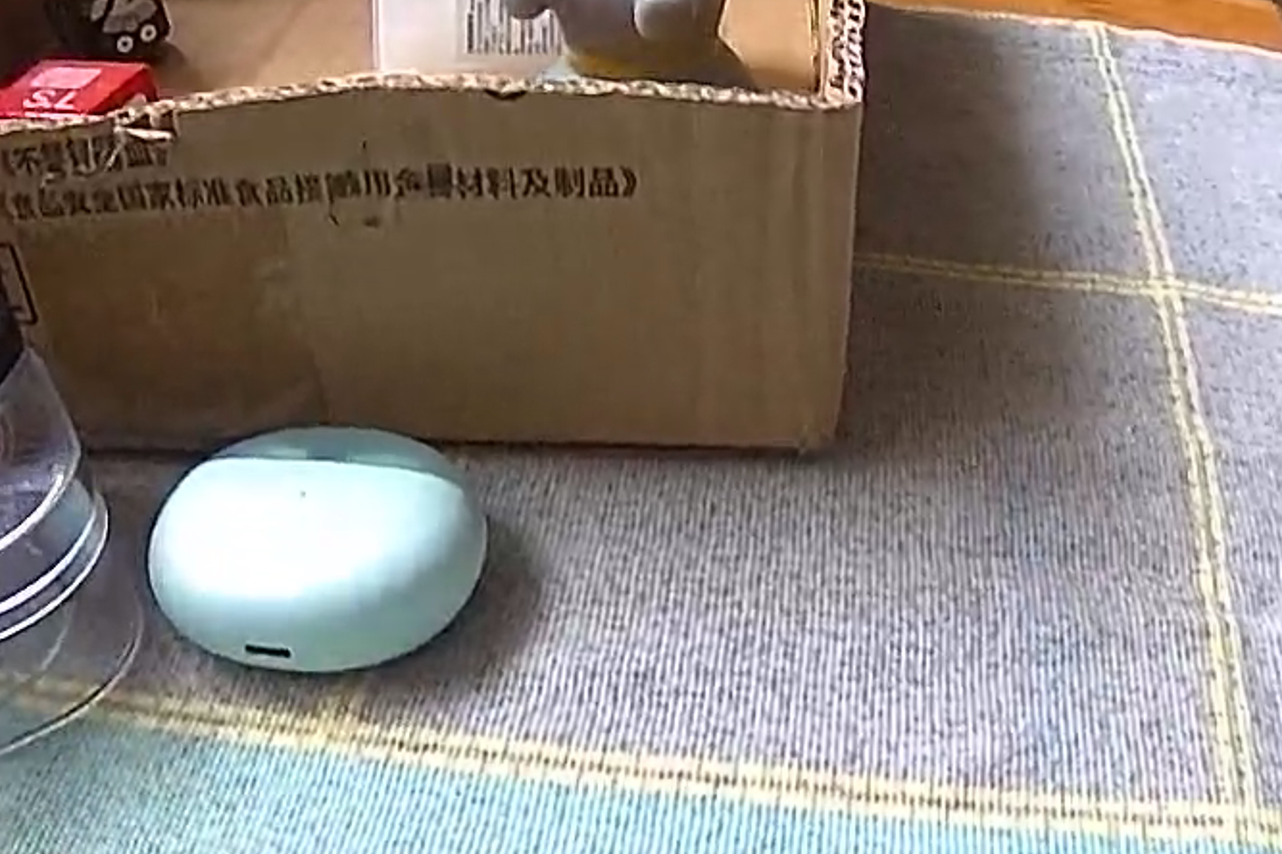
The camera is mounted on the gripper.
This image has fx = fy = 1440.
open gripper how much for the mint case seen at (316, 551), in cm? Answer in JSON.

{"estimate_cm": 5.9}

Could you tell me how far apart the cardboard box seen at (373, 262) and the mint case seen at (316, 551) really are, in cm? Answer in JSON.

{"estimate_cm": 5.4}

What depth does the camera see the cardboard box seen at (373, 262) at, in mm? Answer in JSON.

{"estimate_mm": 248}

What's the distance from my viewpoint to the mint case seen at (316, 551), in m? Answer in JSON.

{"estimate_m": 0.236}

